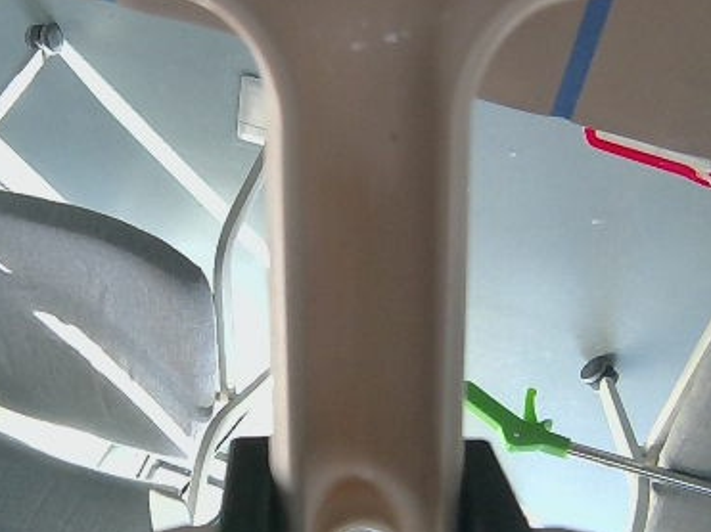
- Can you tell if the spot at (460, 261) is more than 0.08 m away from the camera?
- Yes.
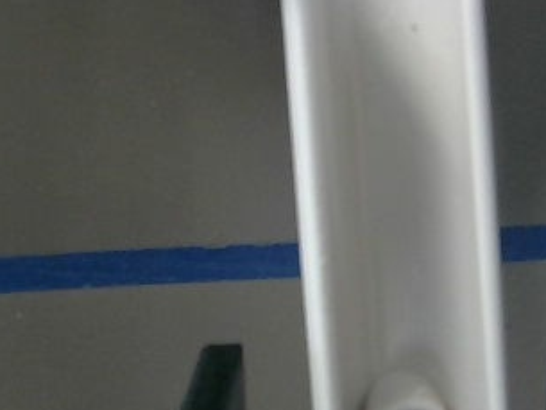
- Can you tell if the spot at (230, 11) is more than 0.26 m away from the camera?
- No.
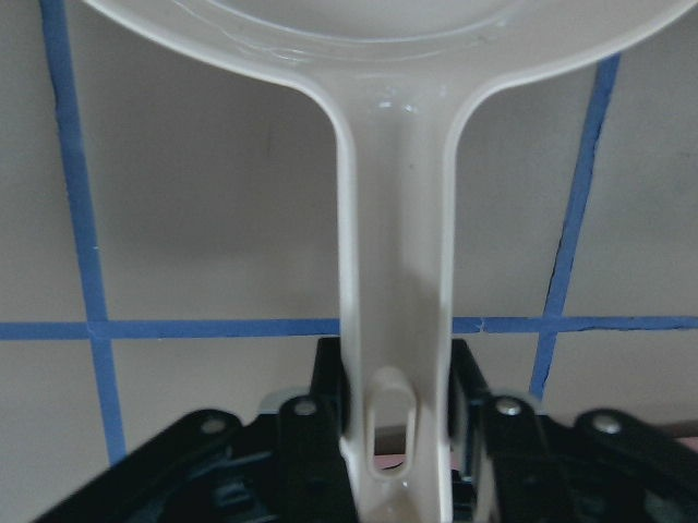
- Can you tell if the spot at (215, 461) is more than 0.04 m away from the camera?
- Yes.
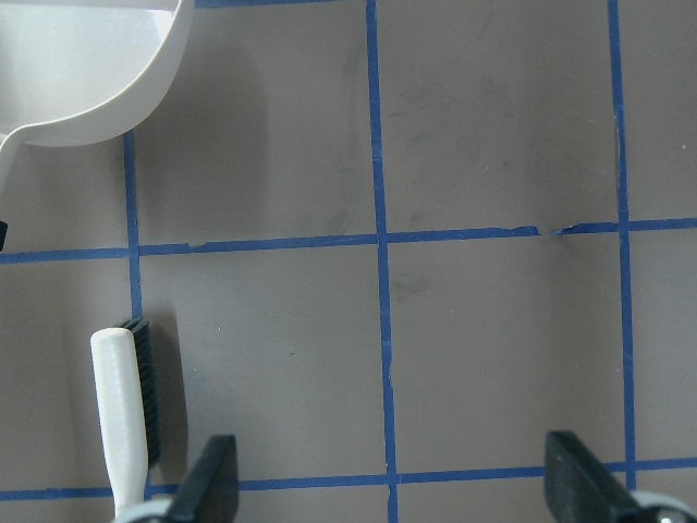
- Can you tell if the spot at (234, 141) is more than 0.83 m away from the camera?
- No.
